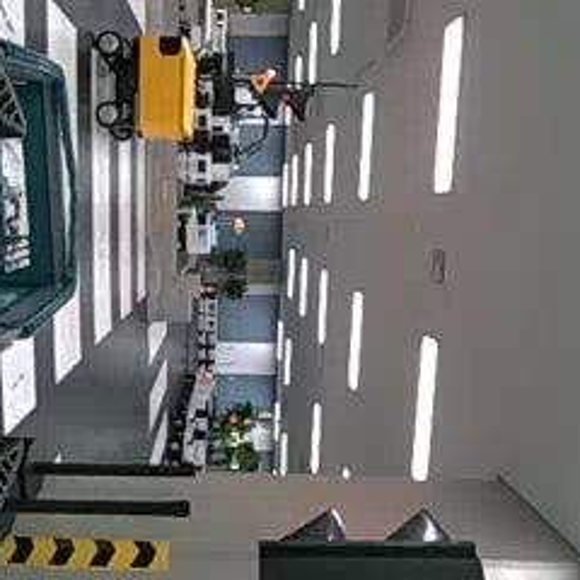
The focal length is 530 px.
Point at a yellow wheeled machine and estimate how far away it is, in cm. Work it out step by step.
Location: (151, 61)
Edge pixels: (142, 137), (146, 38)
Size in the image = √((146 − 142)² + (137 − 38)²) = 99 px
True size ≈ 72.0 cm
Depth = focal length × true size / size in the image = 530 × 72.0 / 99 = 385.5 cm
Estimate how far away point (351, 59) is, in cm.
706.5
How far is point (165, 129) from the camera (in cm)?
411.0
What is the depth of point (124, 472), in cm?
272.3
